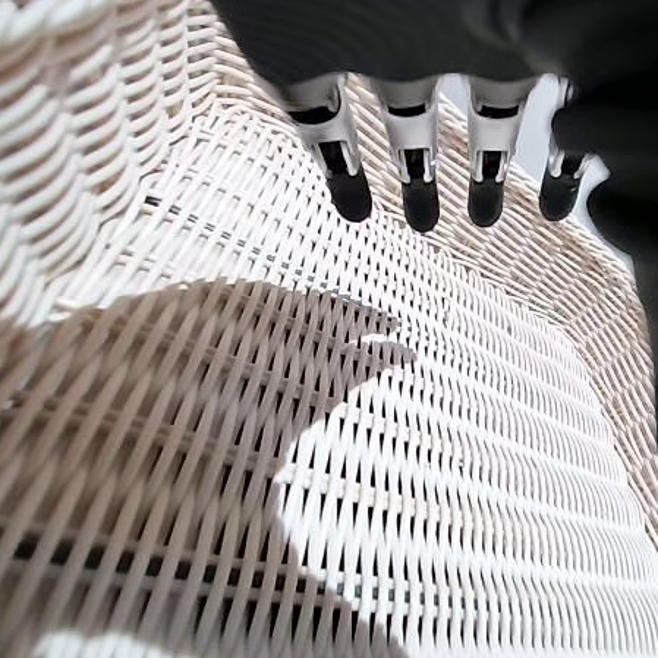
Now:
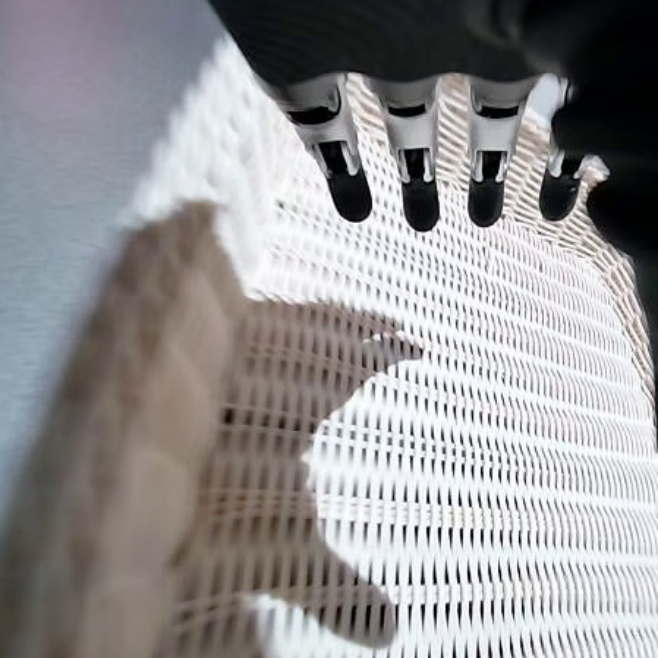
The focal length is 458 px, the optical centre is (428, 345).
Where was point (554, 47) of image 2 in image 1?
on the gripper
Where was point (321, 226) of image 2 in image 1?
[215, 224]
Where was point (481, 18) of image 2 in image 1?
on the gripper
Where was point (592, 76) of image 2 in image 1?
on the gripper
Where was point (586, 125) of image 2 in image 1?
on the gripper
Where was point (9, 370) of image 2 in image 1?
out of view
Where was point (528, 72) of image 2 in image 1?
on the gripper
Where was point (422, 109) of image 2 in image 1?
on the gripper
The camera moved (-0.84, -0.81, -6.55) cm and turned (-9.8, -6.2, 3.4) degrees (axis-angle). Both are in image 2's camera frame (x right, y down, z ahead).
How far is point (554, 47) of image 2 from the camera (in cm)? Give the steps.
Match in image 1: it moves with the camera, so can't triangulate
Estimated depth ≈ 5.3 cm
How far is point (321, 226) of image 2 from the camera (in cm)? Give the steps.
Match in image 1: (215, 224)
Lens distortion: small
Corrected for the turn = (215, 224) rotated by (9.8, 6.2, -3.4) degrees = (253, 155)
Shift in y = 155 - 226 = -71 px
Pixels from centre = 155 - 345 = -190 px
Depth = (focal length · move down - pixels from centre · move ahead) / shift = (458 · (-0.81) - (-190) · (-6.55)) / (-71) = (-370.98 - 1244.5) / (-71) = -1615.48 / (-71) = 22.8 cm
